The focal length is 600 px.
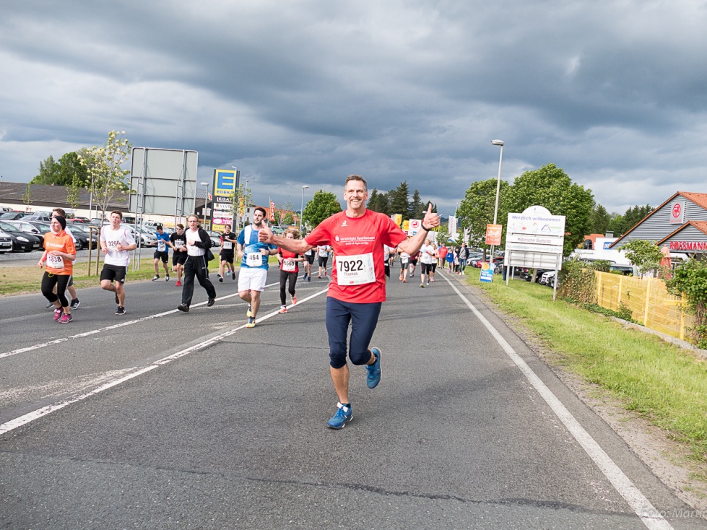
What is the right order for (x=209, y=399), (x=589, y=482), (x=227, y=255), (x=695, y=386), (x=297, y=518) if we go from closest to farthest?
(x=297, y=518) → (x=589, y=482) → (x=209, y=399) → (x=695, y=386) → (x=227, y=255)

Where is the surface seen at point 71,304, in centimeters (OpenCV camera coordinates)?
(-536, 75, 1148)

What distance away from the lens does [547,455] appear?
4.18m

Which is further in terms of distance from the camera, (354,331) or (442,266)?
(442,266)

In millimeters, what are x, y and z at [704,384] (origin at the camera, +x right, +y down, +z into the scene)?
(4177, 1423, 6982)

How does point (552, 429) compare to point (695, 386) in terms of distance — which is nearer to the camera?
point (552, 429)

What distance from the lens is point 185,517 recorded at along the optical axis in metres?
3.03

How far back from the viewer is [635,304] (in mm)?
14603

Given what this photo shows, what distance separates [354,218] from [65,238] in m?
6.81

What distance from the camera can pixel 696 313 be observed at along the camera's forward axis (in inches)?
412

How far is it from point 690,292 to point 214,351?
27.0 feet

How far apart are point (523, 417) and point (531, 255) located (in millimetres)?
17770

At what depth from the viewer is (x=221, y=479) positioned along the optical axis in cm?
353

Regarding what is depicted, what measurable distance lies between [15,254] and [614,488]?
32.3 metres

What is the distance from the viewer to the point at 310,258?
25090 millimetres

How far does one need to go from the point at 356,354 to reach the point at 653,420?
2.79m

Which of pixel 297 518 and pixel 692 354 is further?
pixel 692 354

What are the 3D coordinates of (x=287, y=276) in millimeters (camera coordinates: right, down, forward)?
(-1416, 254, 12762)

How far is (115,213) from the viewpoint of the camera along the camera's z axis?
10.6m

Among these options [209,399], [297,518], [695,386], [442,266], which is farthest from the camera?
[442,266]

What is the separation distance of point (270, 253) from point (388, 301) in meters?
6.84

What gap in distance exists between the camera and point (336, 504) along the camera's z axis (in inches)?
128

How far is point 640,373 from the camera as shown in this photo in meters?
7.23
